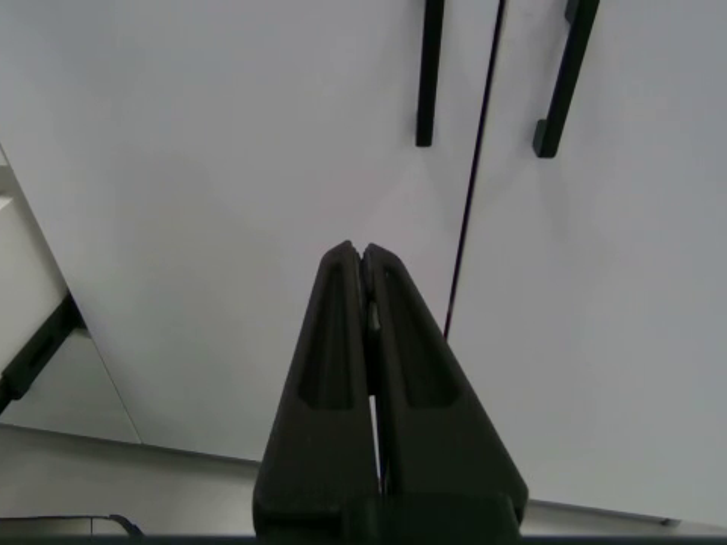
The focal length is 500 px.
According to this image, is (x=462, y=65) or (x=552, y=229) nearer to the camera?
(x=462, y=65)

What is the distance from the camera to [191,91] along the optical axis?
0.345 m

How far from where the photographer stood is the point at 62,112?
0.364m

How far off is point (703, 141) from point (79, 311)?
0.572 meters

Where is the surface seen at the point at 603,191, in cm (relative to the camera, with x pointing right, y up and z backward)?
(17.3, 5.9, -37.1)

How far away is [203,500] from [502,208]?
0.602 metres

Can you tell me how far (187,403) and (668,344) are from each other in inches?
20.28

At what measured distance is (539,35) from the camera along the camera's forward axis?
310mm

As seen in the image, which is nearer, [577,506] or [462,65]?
[462,65]

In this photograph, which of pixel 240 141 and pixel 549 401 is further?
pixel 549 401

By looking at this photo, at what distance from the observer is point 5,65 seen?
0.344 m

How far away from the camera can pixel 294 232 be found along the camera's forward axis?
0.415 m

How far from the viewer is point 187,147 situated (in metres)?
0.374

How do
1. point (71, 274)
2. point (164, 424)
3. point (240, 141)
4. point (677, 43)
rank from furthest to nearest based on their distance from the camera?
point (164, 424), point (71, 274), point (240, 141), point (677, 43)

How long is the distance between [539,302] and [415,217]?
138 mm

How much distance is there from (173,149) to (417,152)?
18.7cm

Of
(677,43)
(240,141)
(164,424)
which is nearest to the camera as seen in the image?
(677,43)

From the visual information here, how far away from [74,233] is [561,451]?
56.1cm

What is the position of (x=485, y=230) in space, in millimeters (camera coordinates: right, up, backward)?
(95, 33, -400)

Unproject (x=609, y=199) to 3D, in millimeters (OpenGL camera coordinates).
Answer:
(179, 54, -374)

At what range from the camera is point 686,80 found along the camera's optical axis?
32.0cm

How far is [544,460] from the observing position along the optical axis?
1.928 ft

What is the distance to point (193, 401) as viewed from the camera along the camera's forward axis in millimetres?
592
